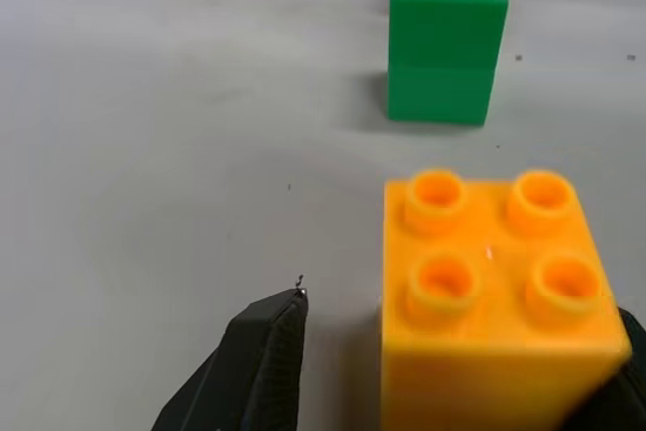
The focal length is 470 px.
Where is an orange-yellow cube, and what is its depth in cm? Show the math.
Position in the image: (502, 329)
Opposite edges: (382, 308), (617, 308)
Apparent span = 617 - 382 = 235 px
Real span ≈ 3.4 cm
Depth = focal length × real span / apparent span = 470 × 3.4 / 235 = 6.8 cm
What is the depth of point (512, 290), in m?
0.069
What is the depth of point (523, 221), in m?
0.074
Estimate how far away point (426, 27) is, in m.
0.127
